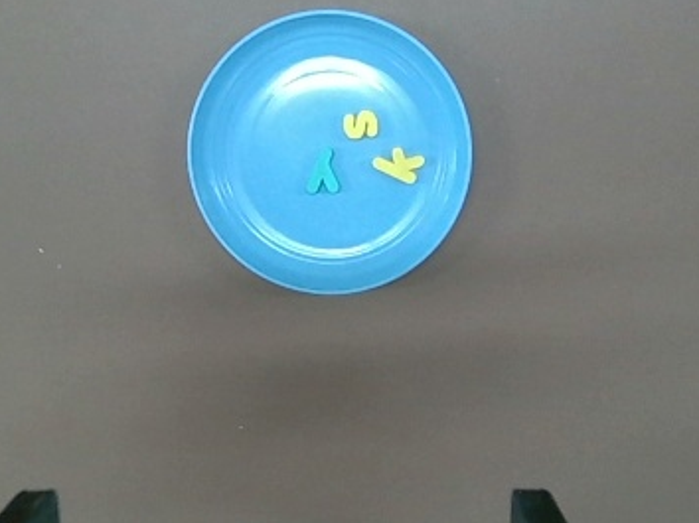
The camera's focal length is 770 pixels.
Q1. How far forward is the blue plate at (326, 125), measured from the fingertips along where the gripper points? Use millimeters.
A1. 390 mm forward.

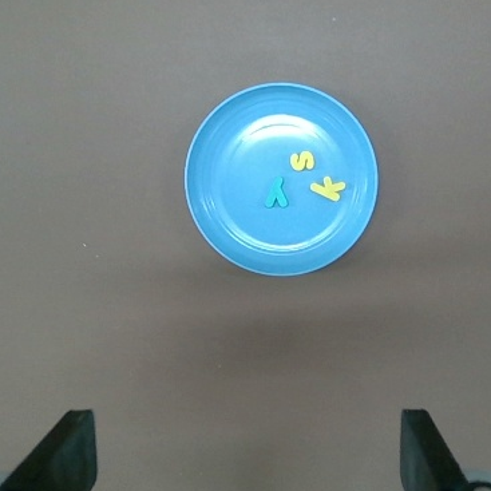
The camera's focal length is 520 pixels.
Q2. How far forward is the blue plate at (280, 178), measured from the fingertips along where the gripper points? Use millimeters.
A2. 388 mm forward.

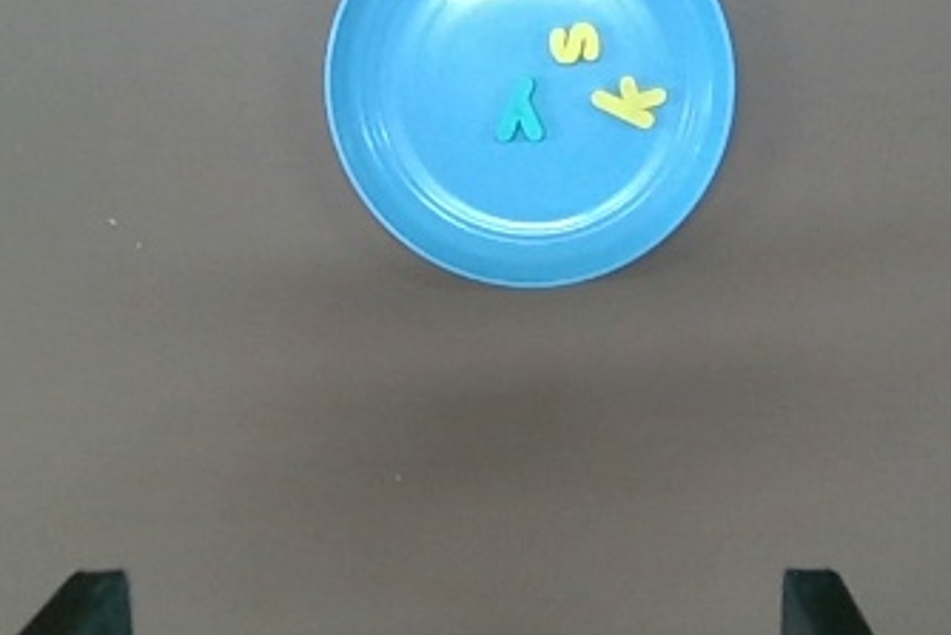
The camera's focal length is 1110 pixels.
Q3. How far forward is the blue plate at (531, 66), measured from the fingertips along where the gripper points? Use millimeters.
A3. 392 mm forward.

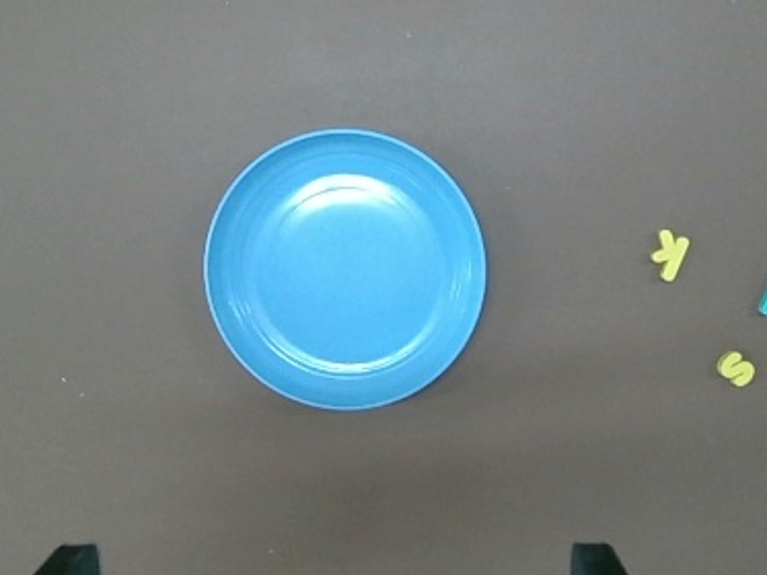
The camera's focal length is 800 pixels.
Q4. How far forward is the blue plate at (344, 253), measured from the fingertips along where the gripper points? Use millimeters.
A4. 413 mm forward.

